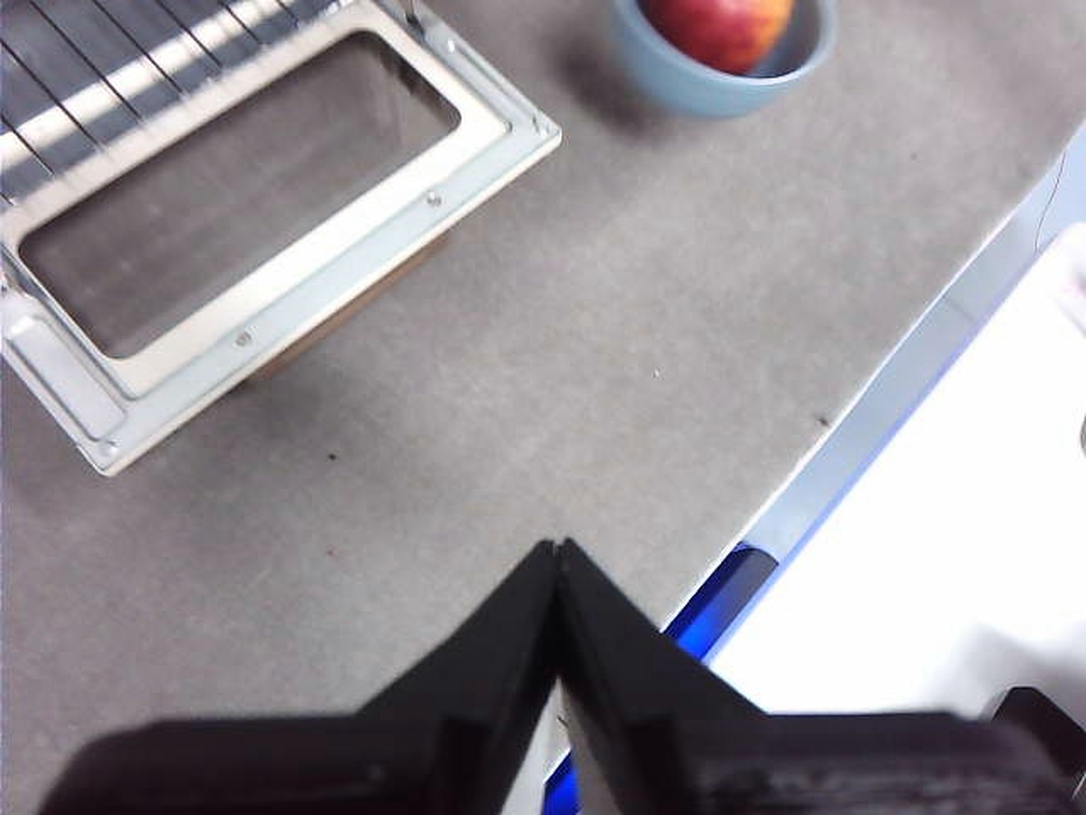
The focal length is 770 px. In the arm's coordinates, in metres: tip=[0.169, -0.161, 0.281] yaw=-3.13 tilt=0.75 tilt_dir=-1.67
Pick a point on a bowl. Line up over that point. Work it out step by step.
Bowl: at (699, 90)
Spot straight below the gripper: (502, 682)
Gap right in the picture ≈ 0.100 m
Gap up in the picture ≈ 0.302 m
Picture right, in the arm's axes = (cos(yaw), sin(yaw)) = (cos(-3.13), sin(-3.13)) = (-1.000, -0.012)
Picture up, in the arm's axes = (-sin(yaw), cos(yaw)) = (0.012, -1.000)
Move = gap right · picture right + gap up · picture up = 0.100 · (-1.000, -0.012) + 0.302 · (0.012, -1.000) = (-0.096, -0.303) m
Target = tip + move = (0.169, -0.161) + (-0.096, -0.303) = (0.073, -0.464) m
Distance to move = √((-0.096)² + (-0.303)²) = 0.318 m
Already lined up (within 0.02 m)? 0.318 ≥ 0.02, so no
